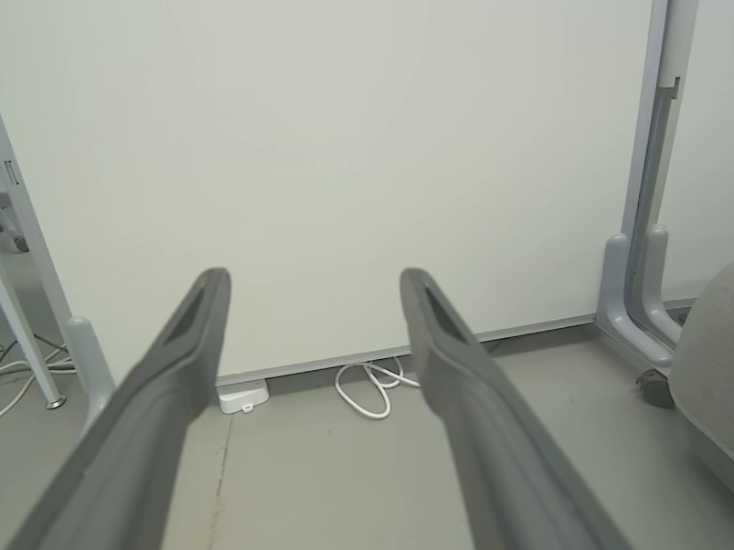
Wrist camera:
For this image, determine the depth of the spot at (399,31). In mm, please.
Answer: about 613 millimetres
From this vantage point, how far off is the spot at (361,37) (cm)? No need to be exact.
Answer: about 61 centimetres
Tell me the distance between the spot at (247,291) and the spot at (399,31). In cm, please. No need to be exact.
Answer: about 47 centimetres
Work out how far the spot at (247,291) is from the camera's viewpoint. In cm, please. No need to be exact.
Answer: about 75 centimetres
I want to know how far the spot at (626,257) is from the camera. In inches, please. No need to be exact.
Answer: about 34 inches
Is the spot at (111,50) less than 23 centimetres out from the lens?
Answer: no
